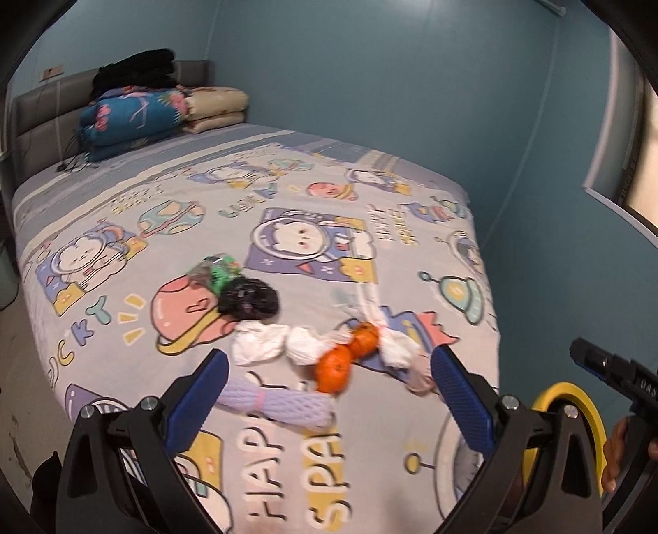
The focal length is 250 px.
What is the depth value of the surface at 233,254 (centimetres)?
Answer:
45.4 centimetres from the camera.
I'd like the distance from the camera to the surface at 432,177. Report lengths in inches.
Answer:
Looks like 50.0 inches.
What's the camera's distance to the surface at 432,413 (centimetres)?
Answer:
Depth: 27.9 centimetres.
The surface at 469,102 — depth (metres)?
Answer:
Estimated at 1.103 metres.
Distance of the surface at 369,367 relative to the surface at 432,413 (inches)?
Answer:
It's about 4.3 inches.
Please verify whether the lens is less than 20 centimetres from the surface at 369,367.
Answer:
no
